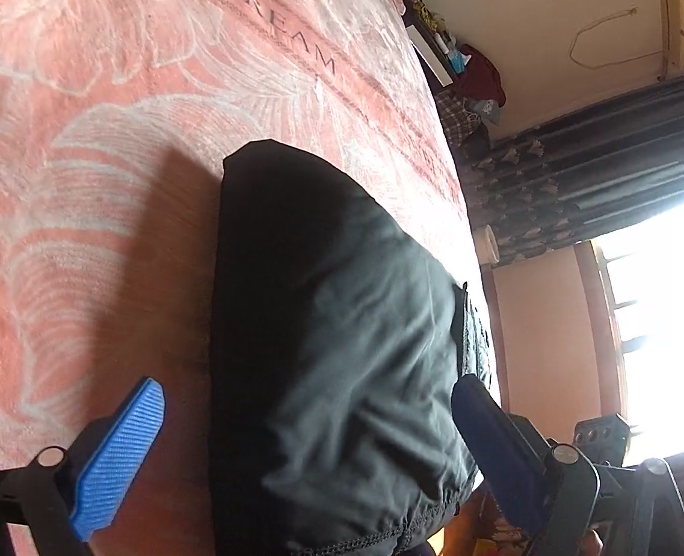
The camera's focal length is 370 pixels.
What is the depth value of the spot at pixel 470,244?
770 millimetres.
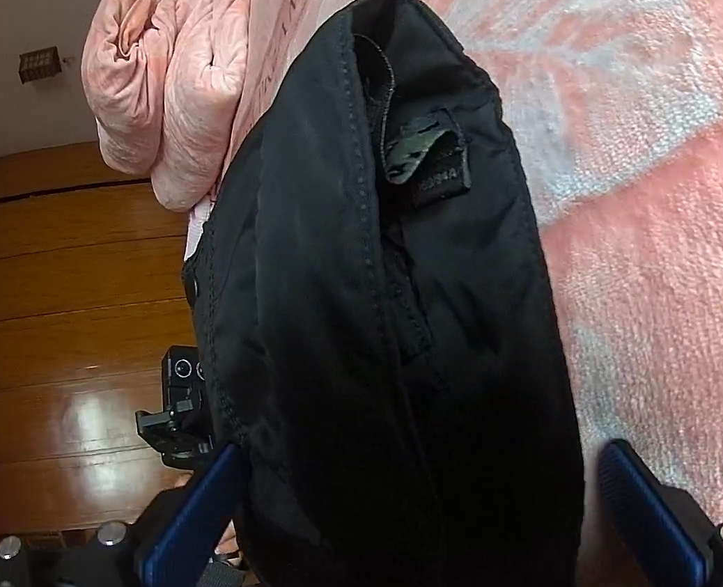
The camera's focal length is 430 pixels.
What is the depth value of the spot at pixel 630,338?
83 millimetres.
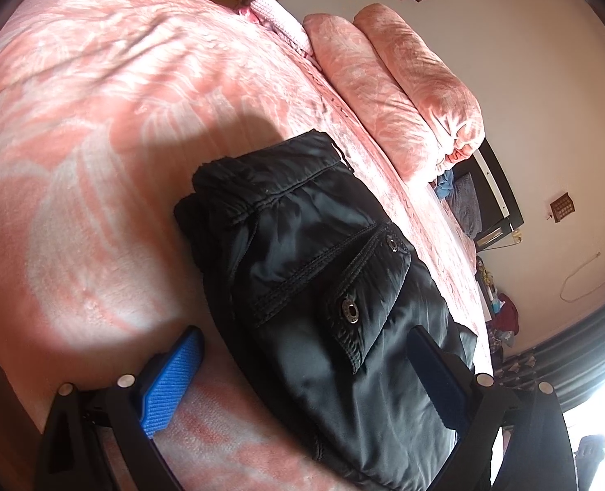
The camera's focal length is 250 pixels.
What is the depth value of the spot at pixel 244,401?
91 millimetres.
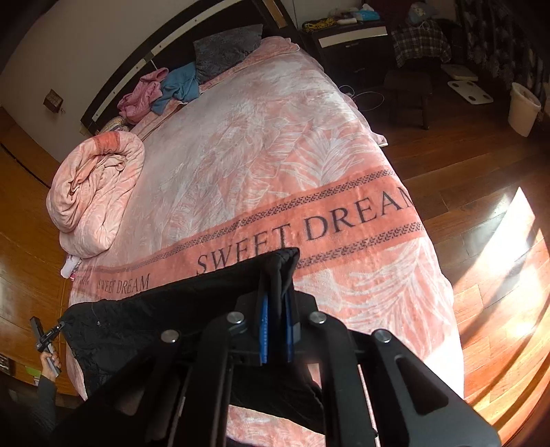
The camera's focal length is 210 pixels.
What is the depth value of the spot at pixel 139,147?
758 millimetres.
